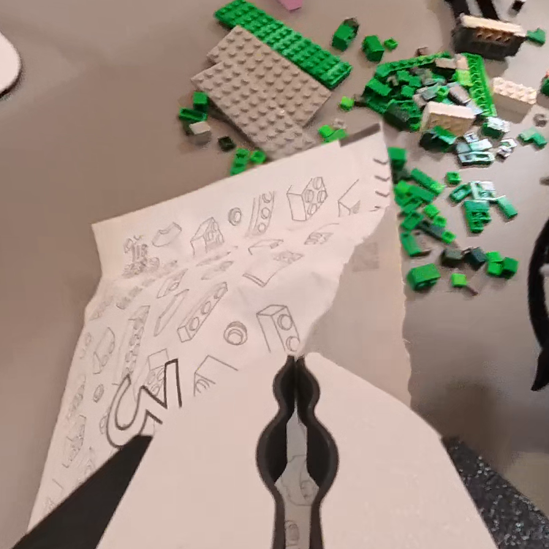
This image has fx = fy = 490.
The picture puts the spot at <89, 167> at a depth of 31 centimeters.
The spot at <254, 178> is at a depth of 21 centimeters.
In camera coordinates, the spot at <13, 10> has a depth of 37 centimeters.
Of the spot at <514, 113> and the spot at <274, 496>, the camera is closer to the spot at <274, 496>.
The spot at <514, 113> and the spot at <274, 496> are 40 centimeters apart.
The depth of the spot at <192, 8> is 40 centimeters.
